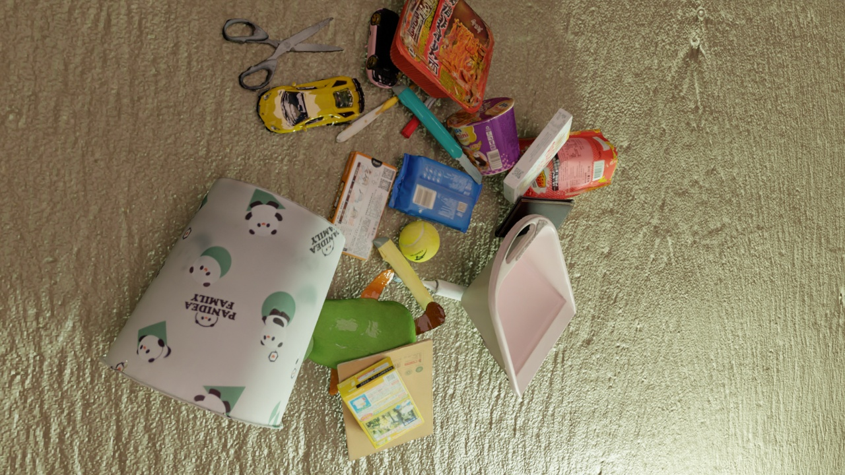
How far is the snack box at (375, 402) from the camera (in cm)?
90.1
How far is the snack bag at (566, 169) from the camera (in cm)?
108.8
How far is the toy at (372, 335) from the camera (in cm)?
91.4
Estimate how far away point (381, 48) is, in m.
0.899
